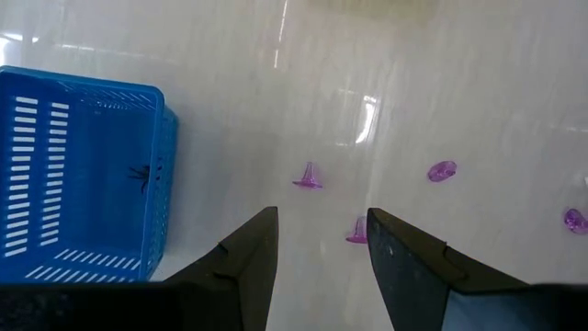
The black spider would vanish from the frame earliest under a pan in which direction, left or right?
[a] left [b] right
[b] right
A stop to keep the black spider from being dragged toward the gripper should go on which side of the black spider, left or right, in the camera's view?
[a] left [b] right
[b] right
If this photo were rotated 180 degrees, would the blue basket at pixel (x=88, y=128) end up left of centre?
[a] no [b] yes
[a] no
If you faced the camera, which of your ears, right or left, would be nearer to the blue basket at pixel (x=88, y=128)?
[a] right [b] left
[a] right
